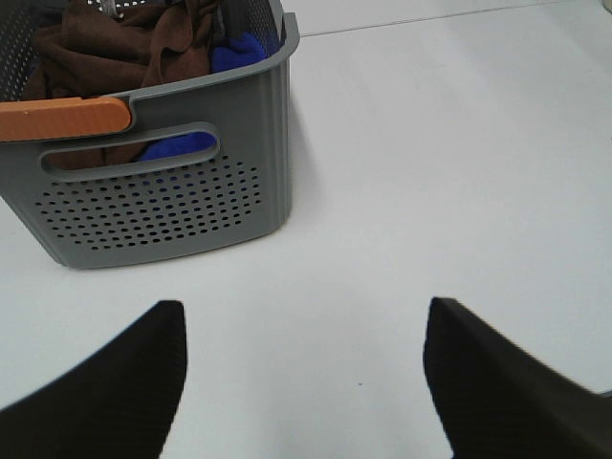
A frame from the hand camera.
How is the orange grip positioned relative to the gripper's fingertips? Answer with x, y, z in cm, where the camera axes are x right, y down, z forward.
(-14.7, -8.6, 16.9)

